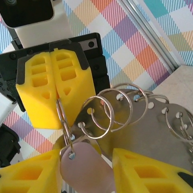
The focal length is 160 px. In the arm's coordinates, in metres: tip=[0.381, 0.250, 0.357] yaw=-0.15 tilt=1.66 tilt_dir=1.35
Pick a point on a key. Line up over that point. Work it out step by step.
Key: at (86, 169)
Where the gripper would land: (87, 156)
Error right in the picture ≈ -0.001 m
Error up in the picture ≈ -0.009 m
Picture right, in the arm's axes = (cos(yaw), sin(yaw)) = (cos(-0.15), sin(-0.15)) = (0.989, -0.149)
Picture up, in the arm's axes = (-sin(yaw), cos(yaw)) = (0.149, 0.989)
Move = error right × picture right + error up × picture up = -0.001 × (0.989, -0.149) + (-0.009) × (0.149, 0.989) = (-0.002, -0.009) m
Goal = tip + move = (0.381, 0.250) + (-0.002, -0.009) = (0.379, 0.241) m
Length of the move = √((-0.002)² + (-0.009)²) = 0.009 m
Lined up before moving (within 0.02 m)? 0.009 < 0.02, so yes
